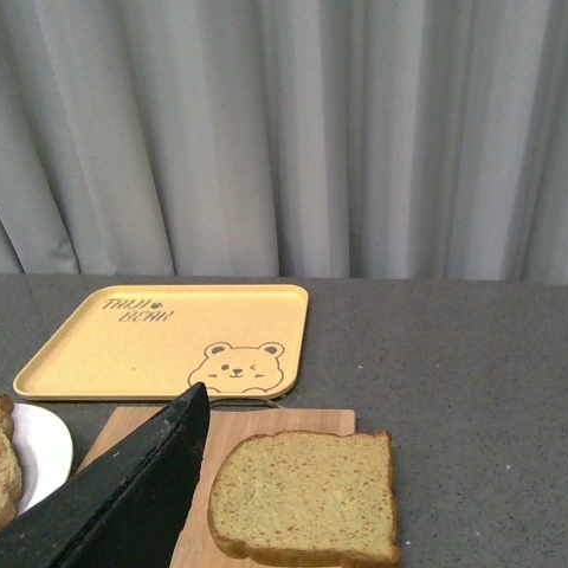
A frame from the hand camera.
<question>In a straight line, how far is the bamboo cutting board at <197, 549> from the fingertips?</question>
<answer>It measures 13.0in.</answer>
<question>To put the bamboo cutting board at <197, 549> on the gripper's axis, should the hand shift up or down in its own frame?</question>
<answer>Go down.</answer>
